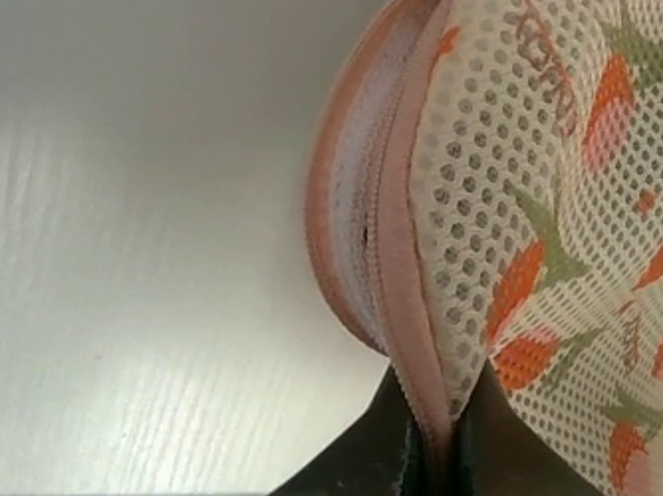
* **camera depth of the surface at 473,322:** 10.9 centimetres
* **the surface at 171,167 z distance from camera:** 17.2 centimetres
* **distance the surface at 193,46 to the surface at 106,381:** 8.3 centimetres
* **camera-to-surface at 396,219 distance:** 10.9 centimetres
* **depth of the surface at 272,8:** 16.5 centimetres
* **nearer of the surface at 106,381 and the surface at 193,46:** the surface at 193,46
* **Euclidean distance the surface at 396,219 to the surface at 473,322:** 1.8 centimetres
